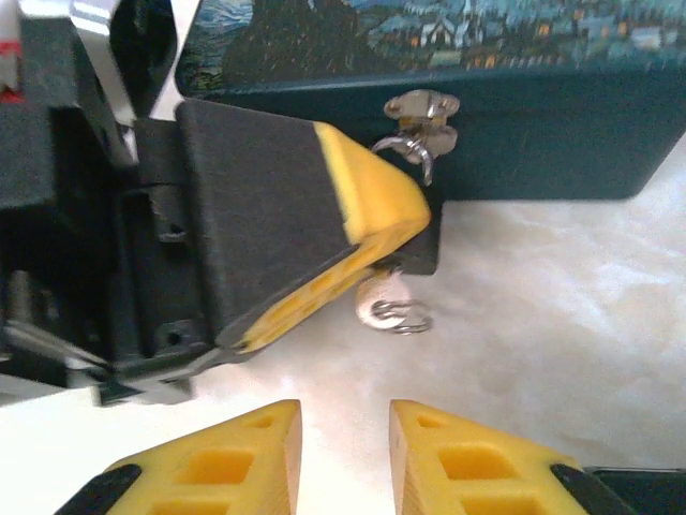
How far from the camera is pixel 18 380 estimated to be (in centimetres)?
6.5

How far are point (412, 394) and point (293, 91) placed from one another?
0.376ft

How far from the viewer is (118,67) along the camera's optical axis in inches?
4.72

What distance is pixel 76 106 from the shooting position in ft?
0.247

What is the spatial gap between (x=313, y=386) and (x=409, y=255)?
77 mm

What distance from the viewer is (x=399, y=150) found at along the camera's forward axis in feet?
0.460

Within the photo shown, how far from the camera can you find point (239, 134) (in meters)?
0.097

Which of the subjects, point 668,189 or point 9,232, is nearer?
point 9,232

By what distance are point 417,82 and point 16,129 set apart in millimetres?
95

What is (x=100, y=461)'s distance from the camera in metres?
0.178

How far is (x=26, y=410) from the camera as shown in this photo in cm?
19.6

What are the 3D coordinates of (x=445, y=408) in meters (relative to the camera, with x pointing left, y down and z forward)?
(-0.038, 0.054, 0.155)

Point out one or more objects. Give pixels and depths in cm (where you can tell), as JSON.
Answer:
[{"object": "small wire ring", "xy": [404, 320]}, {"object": "blue painted tin", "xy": [536, 129], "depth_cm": 13.0}, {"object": "padlock", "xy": [426, 250], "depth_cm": 12.6}, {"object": "key", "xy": [377, 299], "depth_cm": 12.6}]

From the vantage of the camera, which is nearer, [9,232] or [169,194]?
[9,232]

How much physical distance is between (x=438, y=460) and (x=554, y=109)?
4.10 inches

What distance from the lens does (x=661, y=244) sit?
0.520ft

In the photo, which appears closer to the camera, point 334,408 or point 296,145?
point 296,145

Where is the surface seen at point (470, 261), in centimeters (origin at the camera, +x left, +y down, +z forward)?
(-5.2, 0.0, 17.4)
